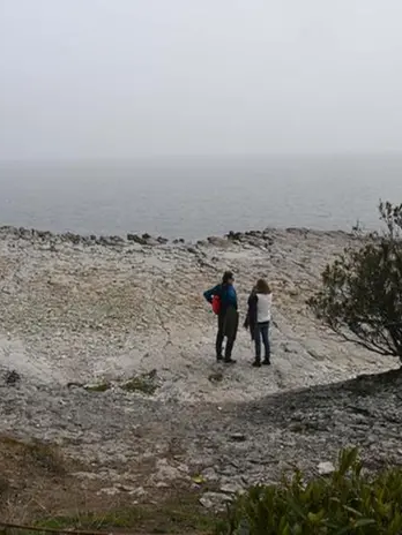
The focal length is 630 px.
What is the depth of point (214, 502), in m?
6.447
